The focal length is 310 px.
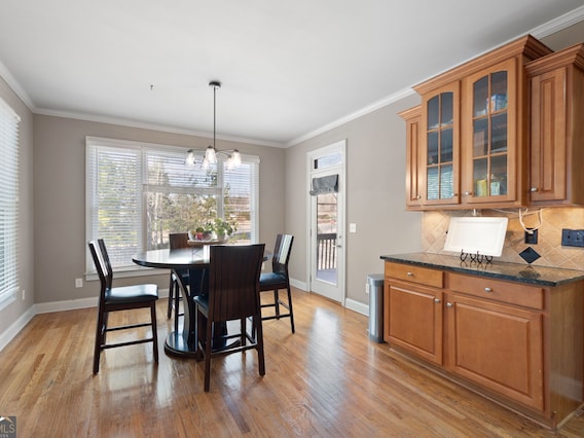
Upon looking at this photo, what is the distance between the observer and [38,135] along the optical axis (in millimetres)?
3940

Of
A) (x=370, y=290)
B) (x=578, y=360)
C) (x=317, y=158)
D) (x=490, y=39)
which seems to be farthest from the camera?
(x=317, y=158)

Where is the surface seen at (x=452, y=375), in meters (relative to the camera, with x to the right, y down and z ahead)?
(1.24, 1.21, 2.45)

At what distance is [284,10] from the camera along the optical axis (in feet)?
7.09

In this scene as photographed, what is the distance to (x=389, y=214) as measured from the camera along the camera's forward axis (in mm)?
3732

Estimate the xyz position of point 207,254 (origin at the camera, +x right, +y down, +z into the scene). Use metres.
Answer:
(-0.83, 0.34, 2.97)

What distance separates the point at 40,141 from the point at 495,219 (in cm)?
525

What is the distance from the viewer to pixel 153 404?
6.77ft

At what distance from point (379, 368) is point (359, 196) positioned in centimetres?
220

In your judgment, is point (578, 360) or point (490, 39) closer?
point (578, 360)

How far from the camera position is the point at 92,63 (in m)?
2.81

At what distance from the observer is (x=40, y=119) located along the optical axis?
13.0ft

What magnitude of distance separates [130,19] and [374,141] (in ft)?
9.35

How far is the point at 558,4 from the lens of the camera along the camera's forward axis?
216 centimetres

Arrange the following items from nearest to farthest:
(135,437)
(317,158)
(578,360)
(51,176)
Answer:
(135,437), (578,360), (51,176), (317,158)

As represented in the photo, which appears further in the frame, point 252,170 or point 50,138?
point 252,170

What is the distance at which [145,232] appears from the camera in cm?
453

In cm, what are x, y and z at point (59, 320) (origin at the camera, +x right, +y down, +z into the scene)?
(-286, 124, 368)

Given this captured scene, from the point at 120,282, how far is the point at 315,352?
3117 millimetres

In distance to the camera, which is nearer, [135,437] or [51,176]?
[135,437]

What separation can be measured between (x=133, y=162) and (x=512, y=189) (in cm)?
454

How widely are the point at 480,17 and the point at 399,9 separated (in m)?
0.62

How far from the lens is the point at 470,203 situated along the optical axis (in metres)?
2.52
